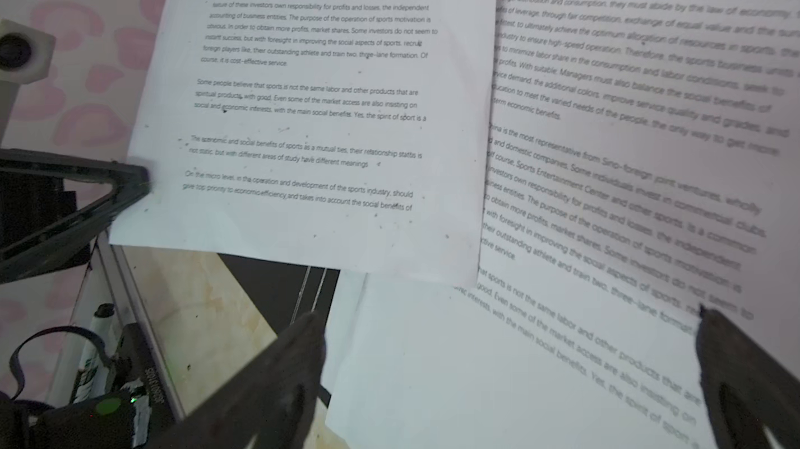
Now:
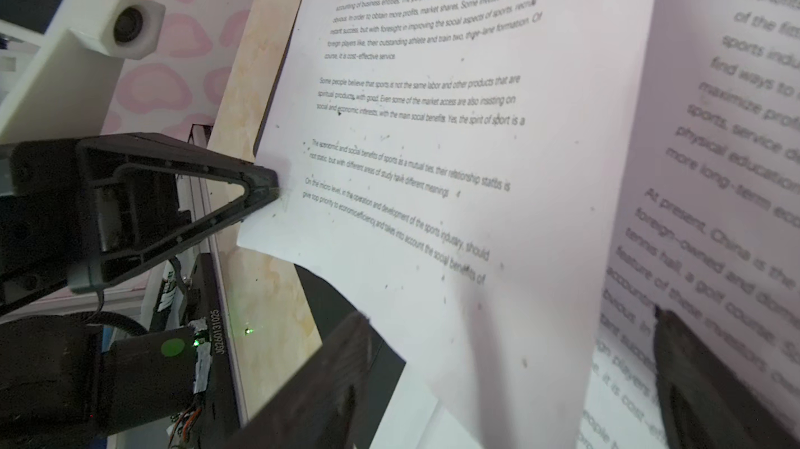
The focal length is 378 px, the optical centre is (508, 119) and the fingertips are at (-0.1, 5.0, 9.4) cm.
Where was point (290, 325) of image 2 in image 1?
[235, 333]
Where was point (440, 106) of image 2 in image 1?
[344, 105]
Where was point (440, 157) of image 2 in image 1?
[352, 141]
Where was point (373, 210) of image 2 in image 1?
[281, 187]
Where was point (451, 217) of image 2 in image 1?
[375, 178]
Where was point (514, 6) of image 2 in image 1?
[403, 42]
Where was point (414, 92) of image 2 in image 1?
[312, 93]
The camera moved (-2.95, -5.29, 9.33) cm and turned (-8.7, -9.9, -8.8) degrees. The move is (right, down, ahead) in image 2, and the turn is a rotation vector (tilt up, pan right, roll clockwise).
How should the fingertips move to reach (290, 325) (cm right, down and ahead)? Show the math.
Same point in image 1: (235, 333)
Lens distortion: small
Without the rotation = (235, 333) rotated by (8.7, 9.9, 8.8) degrees = (316, 214)
Disparity in y = 214 − 325 = -111 px
Pixels from centre = 214 − 119 = 95 px
Depth = (focal length × move down − pixels from centre × move ahead) / disparity = (378 × (-5.29) − 95 × 9.33) / (-111) = (-1999.62 − 886.35) / (-111) = -2885.97 / (-111) = 26.0 cm
Right of the camera ≈ -15.1 cm
Down from the camera ≈ 13.4 cm
Offset = (right, down, depth) − fingertips = (-15.1, 13.4, 26.0) − (-0.1, 5.0, 9.4) = (-15.0, 8.4, 16.6) cm
Would the fingertips close on that exact spot? no
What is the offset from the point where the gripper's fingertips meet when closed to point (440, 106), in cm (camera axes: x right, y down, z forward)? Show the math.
Same point in image 1: (344, 105)
Lens distortion: small
Without the rotation = (344, 105) rotated by (8.7, 9.9, 8.8) degrees = (422, 30)
Disparity in y = 30 − 106 = -76 px
Pixels from centre = 30 − 119 = -89 px
Depth = (focal length × move down − pixels from centre × move ahead) / disparity = (378 × (-5.29) − (-89) × 9.33) / (-76) = (-1999.62 − (-830.37)) / (-76) = -1169.25 / (-76) = 15.4 cm
Right of the camera = (x − centre x) × depth / focal length = (440 − 508) × 15.4 / 378 = -2.8 cm
Down from the camera = (y − centre y) × depth / focal length = (106 − 119) × 15.4 / 378 = -0.5 cm
Offset = (right, down, depth) − fingertips = (-2.8, -0.5, 15.4) − (-0.1, 5.0, 9.4) = (-2.7, -5.5, 6.0) cm
Would the fingertips close on that exact spot? no
